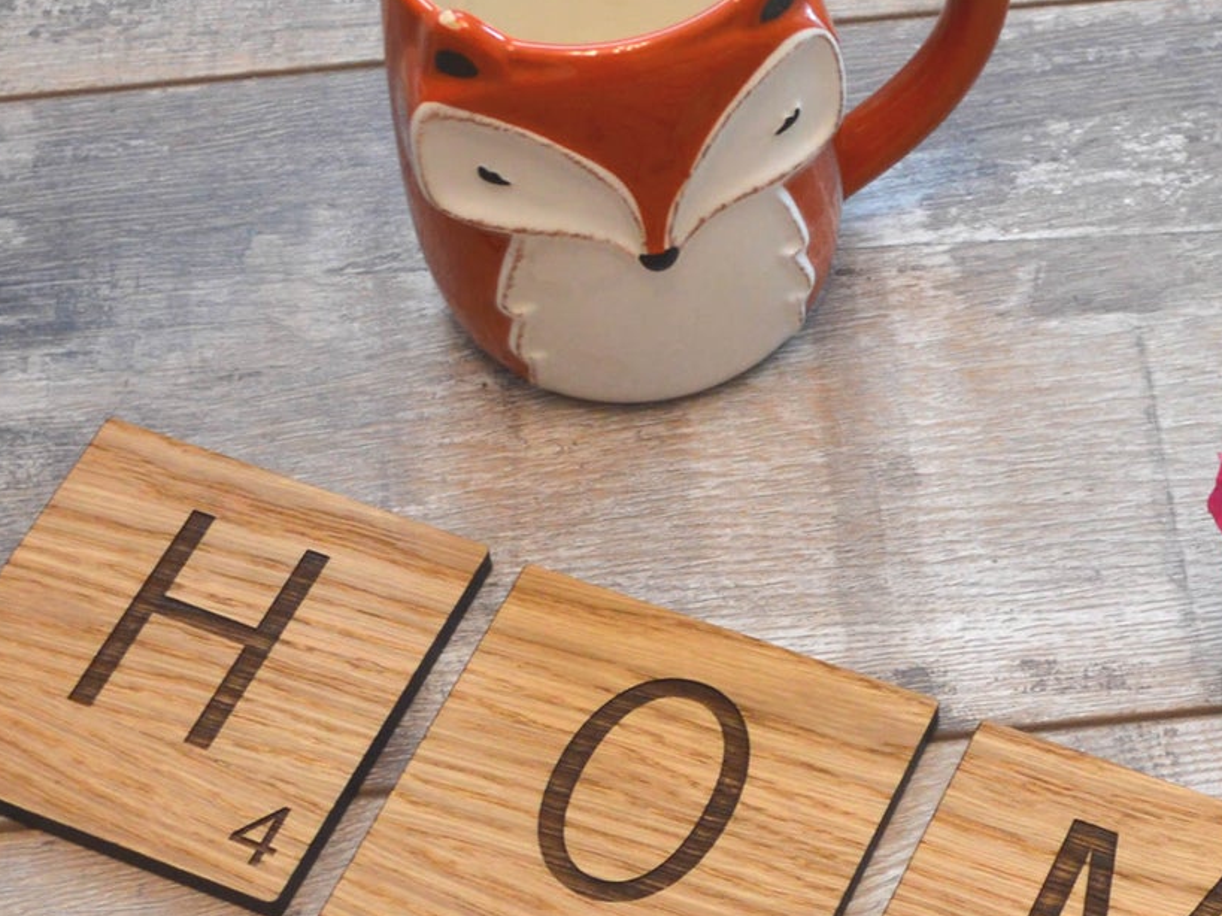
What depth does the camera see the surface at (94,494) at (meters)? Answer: 0.740 m
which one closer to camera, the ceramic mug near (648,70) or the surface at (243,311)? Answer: the ceramic mug near (648,70)
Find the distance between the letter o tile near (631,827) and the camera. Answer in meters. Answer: 0.694 m
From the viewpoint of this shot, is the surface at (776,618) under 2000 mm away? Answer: yes
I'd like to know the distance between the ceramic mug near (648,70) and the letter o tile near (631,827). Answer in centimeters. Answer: 15.4 cm
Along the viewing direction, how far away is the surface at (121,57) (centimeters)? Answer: 81.3 cm
